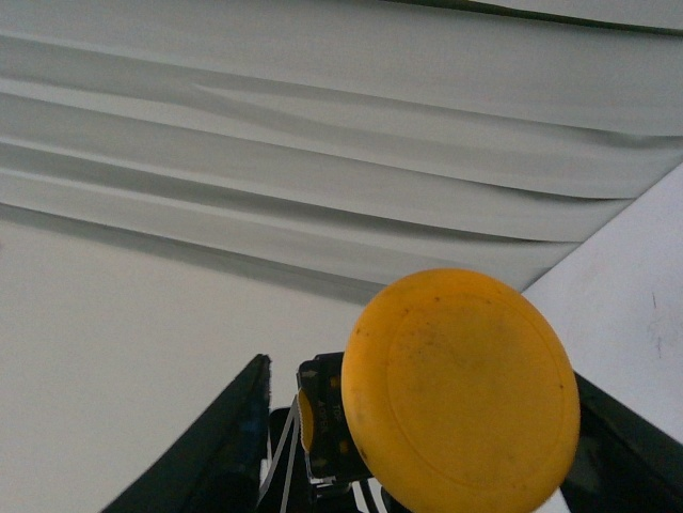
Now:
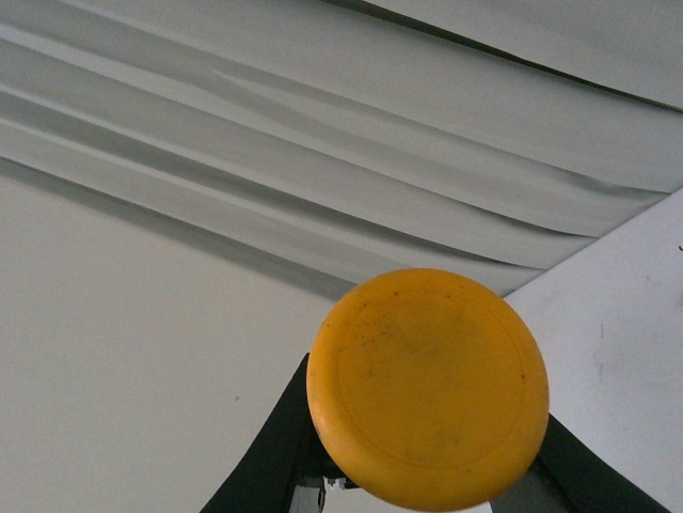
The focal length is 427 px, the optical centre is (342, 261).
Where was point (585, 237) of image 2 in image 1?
[620, 200]
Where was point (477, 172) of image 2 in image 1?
[489, 147]
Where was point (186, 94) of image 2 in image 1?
[174, 115]
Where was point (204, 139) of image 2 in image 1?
[202, 158]
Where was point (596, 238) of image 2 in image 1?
[632, 199]
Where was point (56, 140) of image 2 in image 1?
[64, 182]
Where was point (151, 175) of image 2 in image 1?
[159, 203]
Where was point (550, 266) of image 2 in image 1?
[585, 237]
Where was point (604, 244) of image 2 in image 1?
[643, 204]
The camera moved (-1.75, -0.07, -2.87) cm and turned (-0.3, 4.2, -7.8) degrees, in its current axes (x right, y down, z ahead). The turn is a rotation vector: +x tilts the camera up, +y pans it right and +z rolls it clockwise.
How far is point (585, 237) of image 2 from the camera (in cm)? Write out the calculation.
Match in image 1: (620, 200)
Lens distortion: small
Without the rotation = (620, 200) rotated by (0.3, -4.2, 7.8) degrees = (583, 235)
Parallax in x = 583 - 585 = -2 px, too small to triangulate
Depth ≈ 57.0 cm
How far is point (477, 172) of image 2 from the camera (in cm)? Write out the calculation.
Match in image 1: (489, 147)
Lens distortion: small
Without the rotation = (489, 147) rotated by (0.3, -4.2, 7.8) degrees = (469, 166)
Parallax in x = 469 - 477 = -8 px, too small to triangulate
Depth ≈ 48.7 cm
